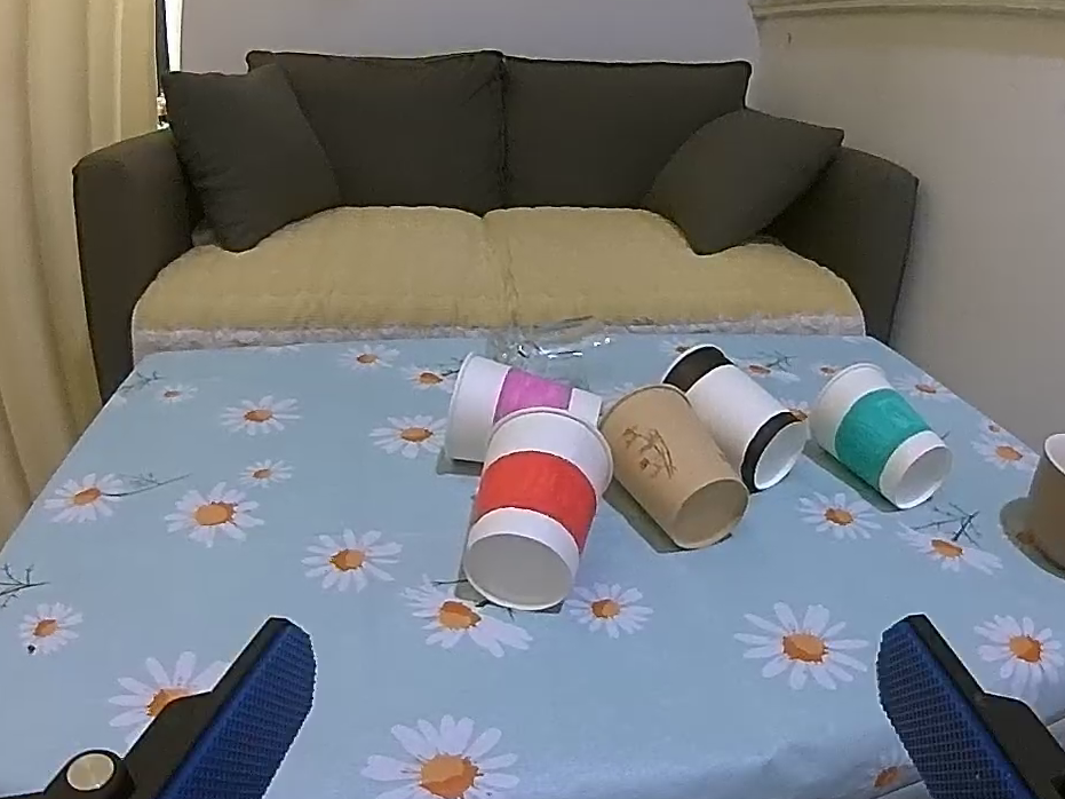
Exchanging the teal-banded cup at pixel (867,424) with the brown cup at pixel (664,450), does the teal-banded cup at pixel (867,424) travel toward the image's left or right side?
left
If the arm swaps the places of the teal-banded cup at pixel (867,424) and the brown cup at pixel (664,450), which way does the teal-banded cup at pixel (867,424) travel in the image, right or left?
left
